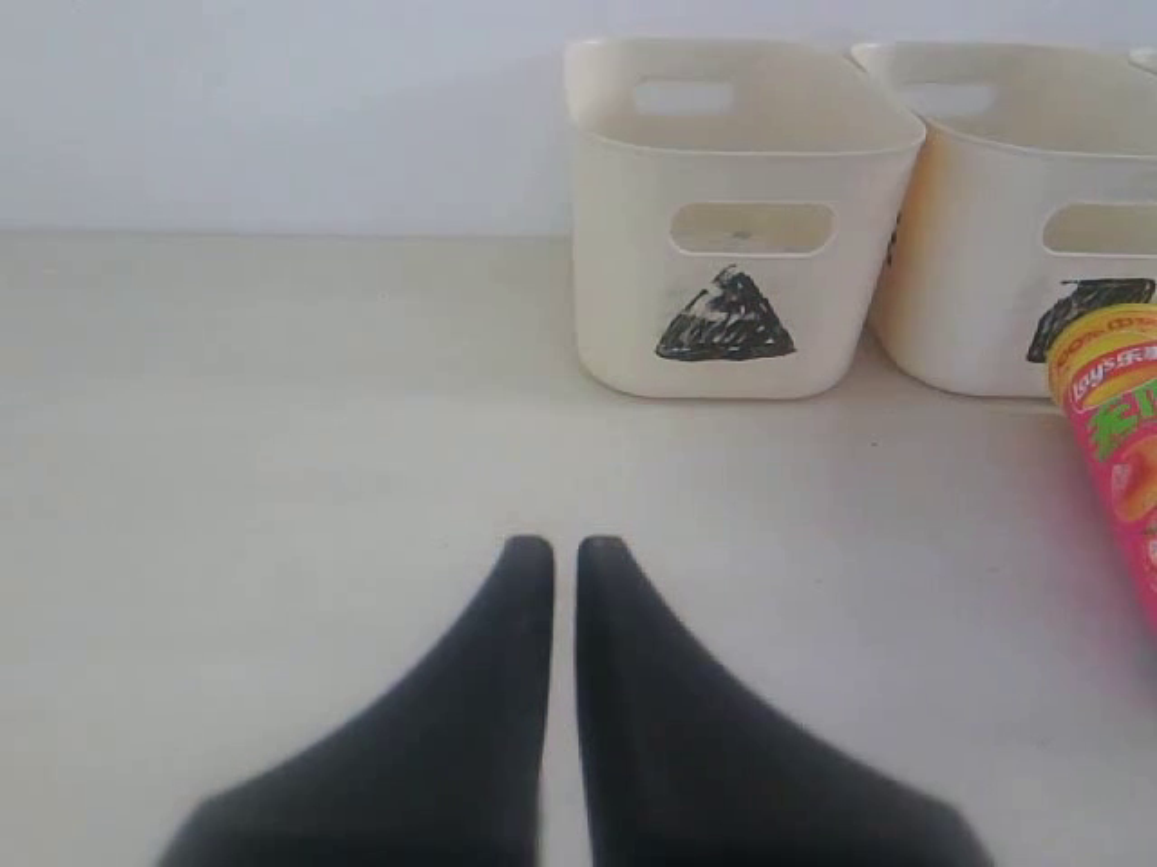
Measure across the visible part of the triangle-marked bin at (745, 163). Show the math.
Real size ≈ 15.3 cm
Opposite edges: (573, 218), (893, 218)
Size in pixels = 893 - 573 = 320 px
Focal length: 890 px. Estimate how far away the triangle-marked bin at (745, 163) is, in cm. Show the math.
Depth = focal length × real size / size in pixels = 890 × 15.3 / 320 = 42.6 cm
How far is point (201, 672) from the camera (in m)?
0.321
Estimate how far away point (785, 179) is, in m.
0.397
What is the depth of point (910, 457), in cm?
43.7
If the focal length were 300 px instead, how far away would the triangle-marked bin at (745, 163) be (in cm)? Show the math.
Depth = focal length × real size / size in pixels = 300 × 15.3 / 320 = 14.3 cm
